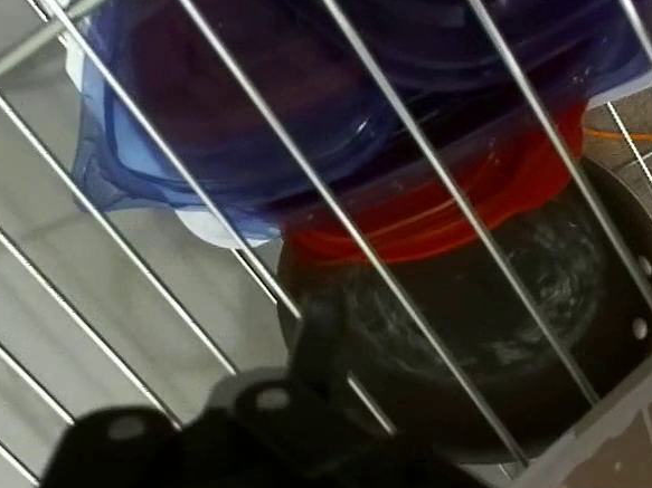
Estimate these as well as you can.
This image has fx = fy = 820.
The estimated depth of the containers located at (415, 28) from the camera is 299 millimeters.
The estimated depth of the dark pan located at (472, 318) from the camera is 599 millimeters.
The estimated depth of the spot at (366, 104) from the camera is 348 millimeters.
The estimated depth of the spot at (426, 161) from the camera is 369 millimeters.
The estimated depth of the spot at (186, 393) from the camera is 671 millimeters.
